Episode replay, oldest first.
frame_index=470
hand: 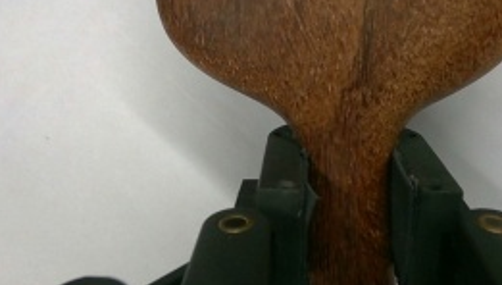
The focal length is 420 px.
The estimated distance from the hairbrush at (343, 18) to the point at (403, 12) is 10 mm.
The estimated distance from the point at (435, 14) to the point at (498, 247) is 40 mm.
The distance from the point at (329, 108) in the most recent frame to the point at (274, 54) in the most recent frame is 14 mm.
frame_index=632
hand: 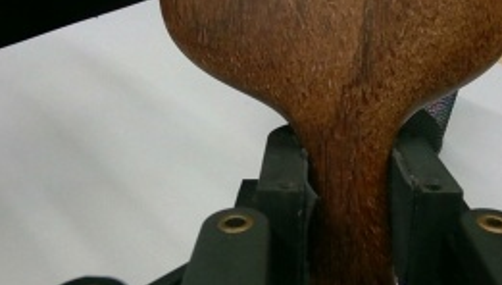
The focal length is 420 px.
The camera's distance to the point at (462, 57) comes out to 78 mm.
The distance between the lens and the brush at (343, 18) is 79 mm.
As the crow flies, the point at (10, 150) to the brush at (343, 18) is 337 mm.
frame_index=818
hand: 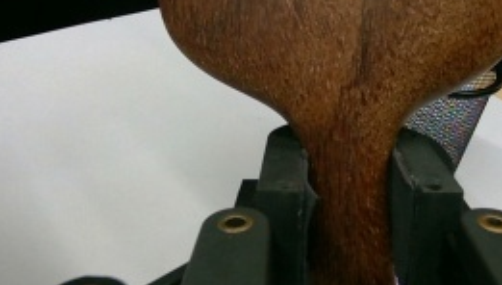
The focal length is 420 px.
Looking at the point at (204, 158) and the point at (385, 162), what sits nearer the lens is the point at (385, 162).
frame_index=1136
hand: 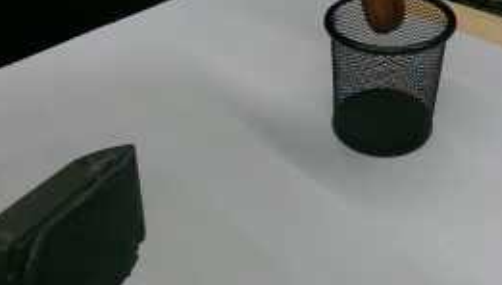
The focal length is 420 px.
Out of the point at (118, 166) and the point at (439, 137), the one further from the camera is the point at (439, 137).
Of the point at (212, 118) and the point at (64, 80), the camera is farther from the point at (64, 80).
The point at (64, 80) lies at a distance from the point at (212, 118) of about 185 mm.
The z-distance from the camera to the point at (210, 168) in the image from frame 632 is 320 mm.
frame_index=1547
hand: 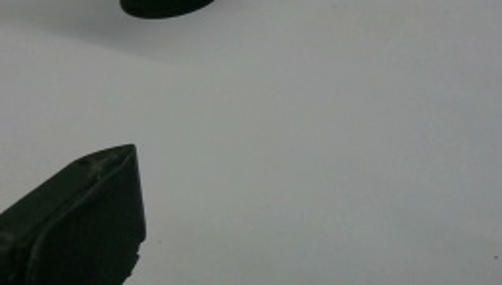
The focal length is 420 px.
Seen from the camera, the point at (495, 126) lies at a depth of 193 mm.
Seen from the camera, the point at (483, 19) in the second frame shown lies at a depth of 77 mm.
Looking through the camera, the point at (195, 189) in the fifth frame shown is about 195 mm away.
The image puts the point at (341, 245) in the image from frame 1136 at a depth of 265 mm.
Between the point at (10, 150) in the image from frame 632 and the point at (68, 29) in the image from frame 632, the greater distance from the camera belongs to the point at (68, 29) in the image from frame 632.
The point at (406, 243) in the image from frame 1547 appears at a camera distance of 157 mm.
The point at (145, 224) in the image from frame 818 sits 280 mm from the camera.
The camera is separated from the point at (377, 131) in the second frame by 80 mm.
